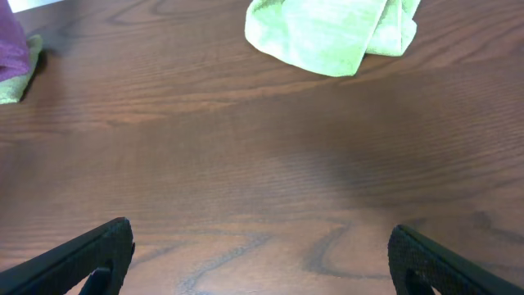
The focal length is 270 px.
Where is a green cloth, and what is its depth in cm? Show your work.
Location: (317, 33)
Opposite edges: (246, 38), (413, 38)
Apparent size = 413 - 246 = 167 px
Actual size ≈ 22.5 cm
Depth = focal length · actual size / apparent size = 270 · 22.5 / 167 = 36.4 cm
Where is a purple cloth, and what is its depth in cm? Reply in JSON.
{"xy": [13, 46], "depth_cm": 45.1}
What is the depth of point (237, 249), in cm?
29.2
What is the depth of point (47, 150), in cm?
40.4
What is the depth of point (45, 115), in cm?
43.5
